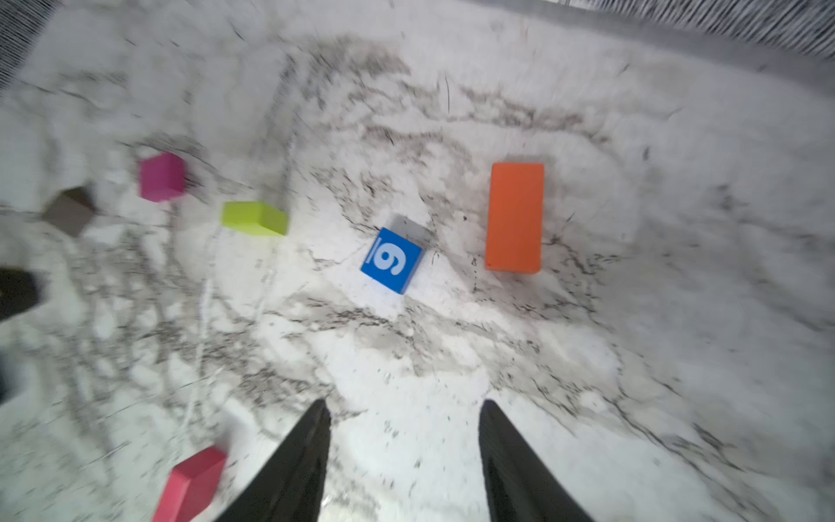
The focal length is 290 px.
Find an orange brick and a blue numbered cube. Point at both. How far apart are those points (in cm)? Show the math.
Orange brick: at (515, 216), depth ≈ 16.9 cm
Blue numbered cube: at (392, 260), depth ≈ 18.0 cm
Difference across the image ≈ 7.6 cm
Depth difference = 18.0 − 16.9 = 1.1 cm
Straight-line distance = √(difference across the image² + depth difference²) = √(7.6² + 1.1²) = 7.7 cm
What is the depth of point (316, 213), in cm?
21.3
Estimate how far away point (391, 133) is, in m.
0.212
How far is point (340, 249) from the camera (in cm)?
20.5
